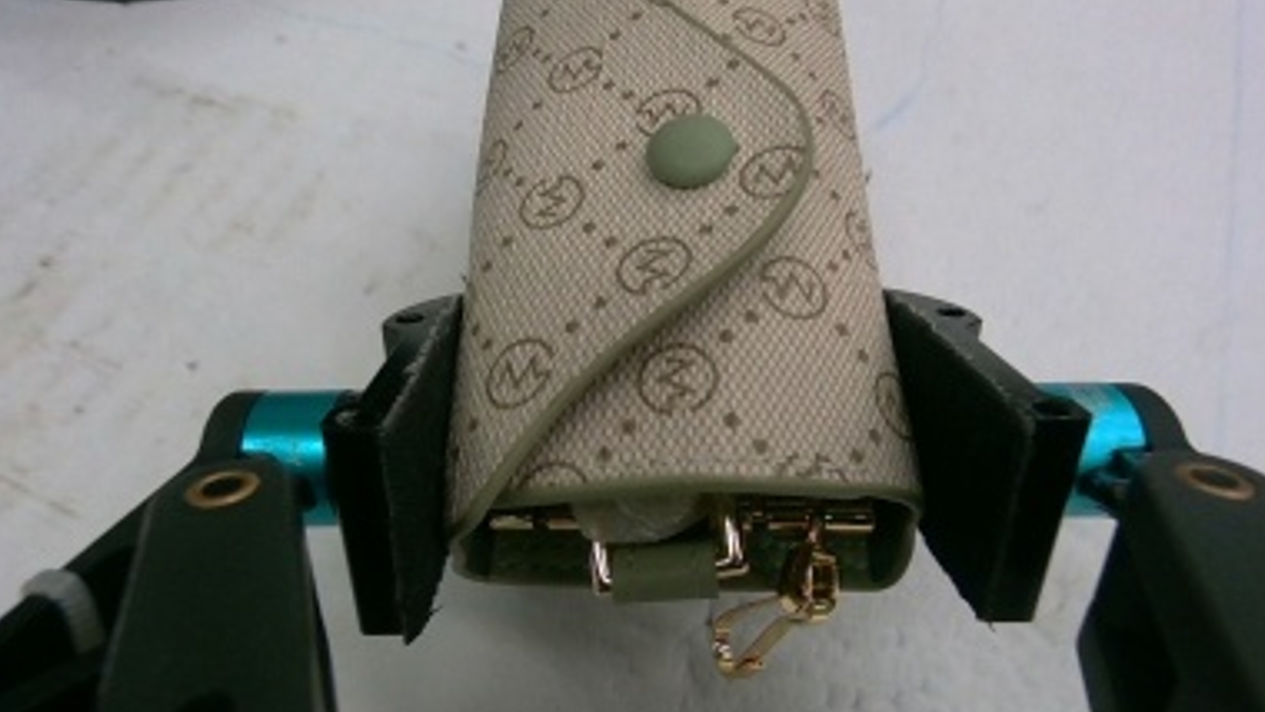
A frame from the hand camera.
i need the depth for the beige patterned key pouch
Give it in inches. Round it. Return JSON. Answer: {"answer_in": 3}
